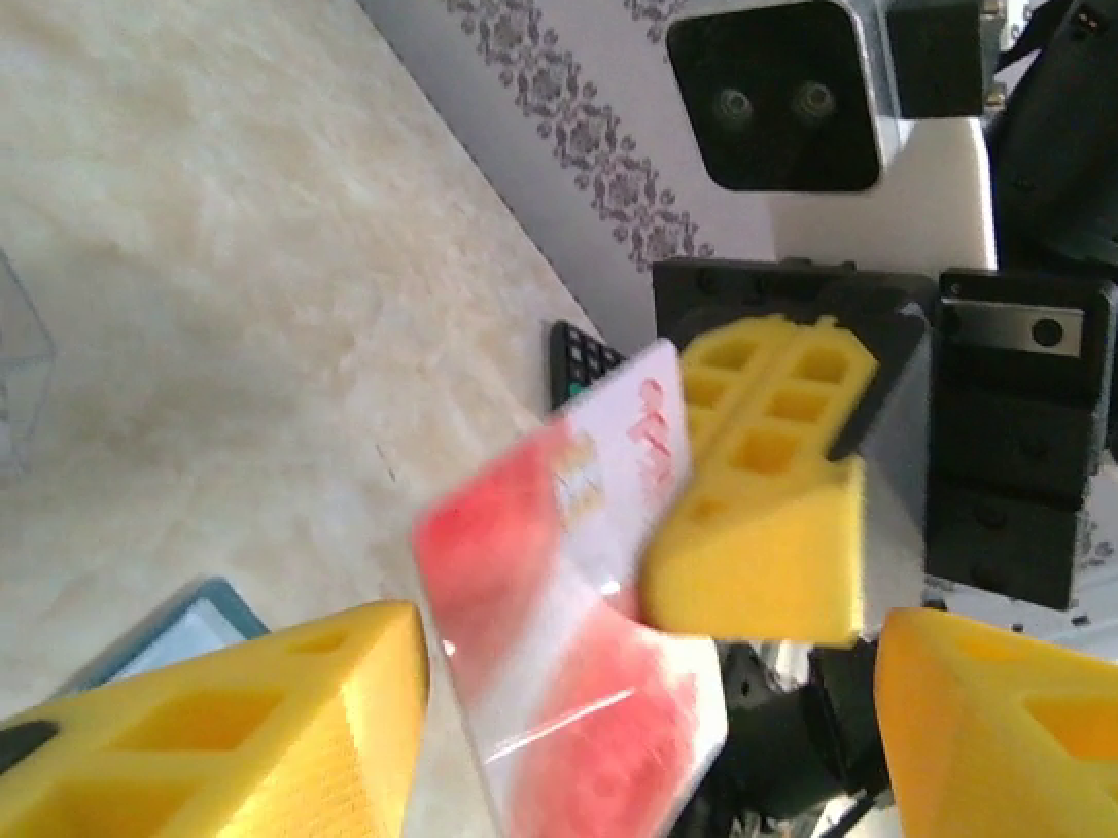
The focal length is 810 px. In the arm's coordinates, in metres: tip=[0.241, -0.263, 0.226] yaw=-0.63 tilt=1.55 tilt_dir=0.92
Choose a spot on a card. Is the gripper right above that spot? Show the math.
Card: at (577, 633)
Spot straight below the gripper: (509, 729)
Offset right in the image ≈ 0.004 m
Offset up in the image ≈ 0.014 m
Image right, in the arm's axes = (cos(yaw), sin(yaw)) = (cos(-0.63), sin(-0.63)) = (0.808, -0.589)
Image up, in the arm's axes = (-sin(yaw), cos(yaw)) = (0.589, 0.808)
Move = offset right · image right + offset up · image up = 0.004 · (0.808, -0.589) + 0.014 · (0.589, 0.808) = (0.011, 0.009) m
Goal = tip + move = (0.241, -0.263) + (0.011, 0.009) = (0.252, -0.254) m
Distance to move = √(0.011² + 0.009²) = 0.014 m
Lined up (within 0.02 m)? 0.014 < 0.02, so yes
